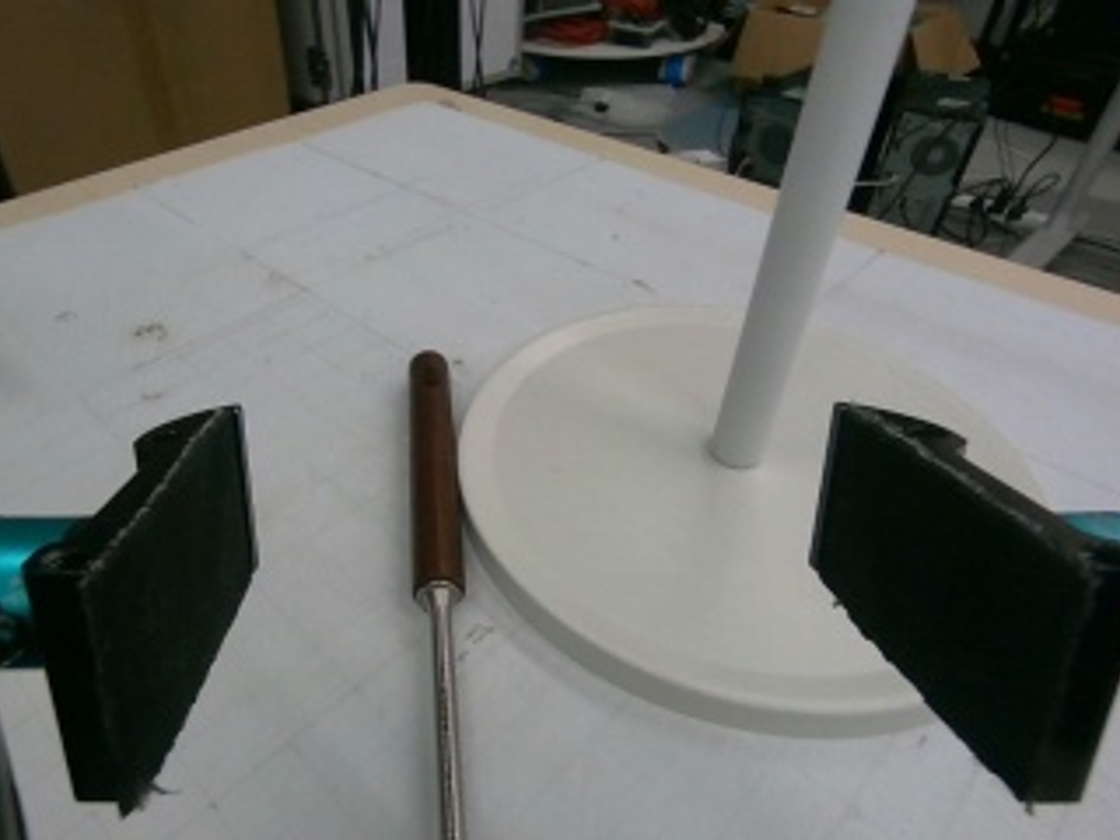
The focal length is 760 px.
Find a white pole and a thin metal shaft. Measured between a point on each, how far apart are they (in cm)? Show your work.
White pole: pixel (757, 393), depth ≈ 25.7 cm
Thin metal shaft: pixel (435, 596), depth ≈ 23.7 cm
Offset across the image ≈ 12.6 cm
Depth offset = 25.7 - 23.7 = 2.0 cm
Total distance = √(offset across the image² + depth offset²) = √(12.6² + 2.0²) = 12.8 cm
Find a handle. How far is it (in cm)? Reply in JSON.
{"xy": [432, 428], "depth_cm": 29.4}
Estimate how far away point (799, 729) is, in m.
0.207
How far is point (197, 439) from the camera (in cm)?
8.5
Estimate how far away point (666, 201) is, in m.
0.483
